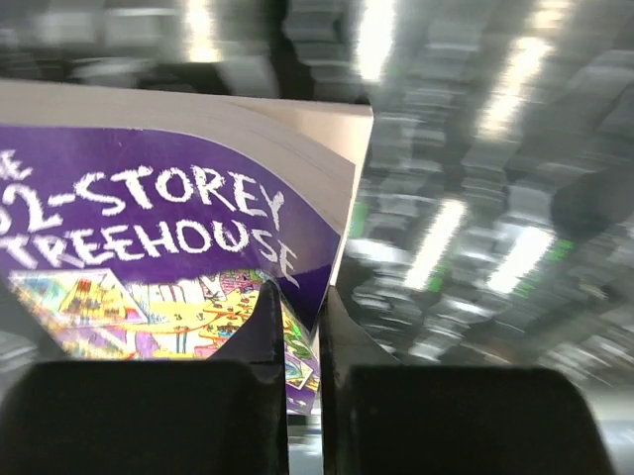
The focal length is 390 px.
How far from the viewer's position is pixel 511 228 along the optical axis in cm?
16.5

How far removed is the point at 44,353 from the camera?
0.24m

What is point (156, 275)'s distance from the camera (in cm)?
16.3

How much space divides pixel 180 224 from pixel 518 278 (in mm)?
163

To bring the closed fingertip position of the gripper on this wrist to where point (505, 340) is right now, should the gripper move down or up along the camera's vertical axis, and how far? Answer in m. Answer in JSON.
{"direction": "down", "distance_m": 0.046}

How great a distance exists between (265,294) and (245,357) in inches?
1.90

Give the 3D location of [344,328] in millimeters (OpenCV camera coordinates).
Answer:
(7, 23, 102)

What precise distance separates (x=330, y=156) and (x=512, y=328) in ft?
0.59

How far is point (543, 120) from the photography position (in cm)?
12.5

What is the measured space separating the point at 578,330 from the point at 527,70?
0.647 feet

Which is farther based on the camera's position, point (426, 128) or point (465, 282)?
point (465, 282)

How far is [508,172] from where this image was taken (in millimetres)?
142

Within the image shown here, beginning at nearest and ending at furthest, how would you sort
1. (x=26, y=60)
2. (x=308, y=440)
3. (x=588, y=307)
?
1. (x=26, y=60)
2. (x=588, y=307)
3. (x=308, y=440)

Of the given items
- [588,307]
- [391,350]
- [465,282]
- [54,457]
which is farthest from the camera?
[588,307]

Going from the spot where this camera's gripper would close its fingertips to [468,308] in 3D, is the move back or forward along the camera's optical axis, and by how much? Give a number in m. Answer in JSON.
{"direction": "forward", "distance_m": 0.066}

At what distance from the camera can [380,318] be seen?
0.724ft

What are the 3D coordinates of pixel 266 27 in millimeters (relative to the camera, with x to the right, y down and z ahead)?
(-14, -56, 101)

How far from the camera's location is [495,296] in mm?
207

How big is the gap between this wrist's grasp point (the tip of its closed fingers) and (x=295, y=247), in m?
0.02

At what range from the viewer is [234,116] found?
11.7 centimetres

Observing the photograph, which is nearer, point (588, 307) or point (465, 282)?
point (465, 282)

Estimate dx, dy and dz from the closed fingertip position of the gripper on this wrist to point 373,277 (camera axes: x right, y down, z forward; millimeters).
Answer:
(29, -1, 40)

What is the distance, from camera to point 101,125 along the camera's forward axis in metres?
0.12

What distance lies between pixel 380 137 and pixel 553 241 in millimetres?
103

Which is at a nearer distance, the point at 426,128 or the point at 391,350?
the point at 391,350

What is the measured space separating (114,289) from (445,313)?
0.558 feet

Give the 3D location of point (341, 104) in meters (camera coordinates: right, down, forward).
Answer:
(0.007, -0.041, 0.117)
